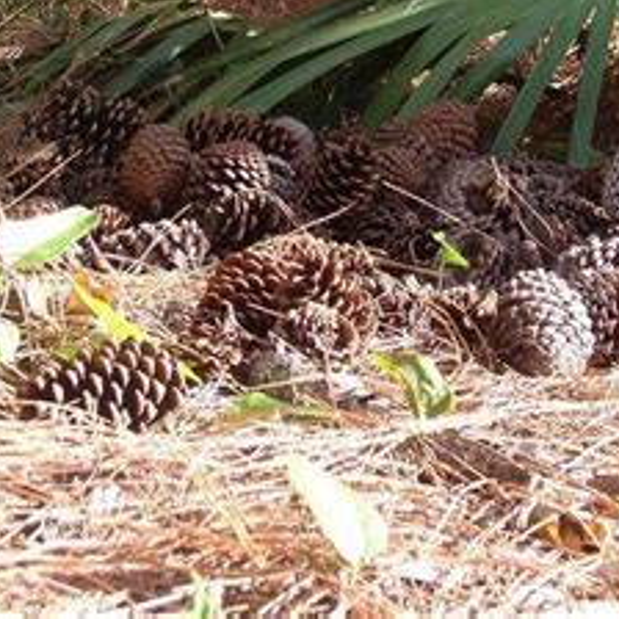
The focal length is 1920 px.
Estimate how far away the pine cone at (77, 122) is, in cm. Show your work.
Opposite edges: (29, 113), (126, 145)
True size ≈ 15.6 cm
Size in the image = √((126 - 29)² + (145 - 113)²) = 102 px
Distance = focal length · true size / size in the image = 1920 · 15.6 / 102 = 293.6 cm
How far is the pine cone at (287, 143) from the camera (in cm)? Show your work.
Opposite edges: (255, 124), (315, 153)
True size ≈ 9.7 cm
Size in the image = √((315 - 255)² + (153 - 124)²) = 67 px
Distance = focal length · true size / size in the image = 1920 · 9.7 / 67 = 278.0 cm
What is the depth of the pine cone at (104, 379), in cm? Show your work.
Opposite edges: (36, 373), (180, 404)
True size ≈ 12.0 cm
Size in the image = √((180 - 36)² + (404 - 373)²) = 147 px
Distance = focal length · true size / size in the image = 1920 · 12.0 / 147 = 156.7 cm
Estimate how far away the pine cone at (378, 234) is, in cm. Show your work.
Opposite edges: (330, 223), (435, 253)
True size ≈ 14.4 cm
Size in the image = √((435 - 330)² + (253 - 223)²) = 109 px
Distance = focal length · true size / size in the image = 1920 · 14.4 / 109 = 253.7 cm
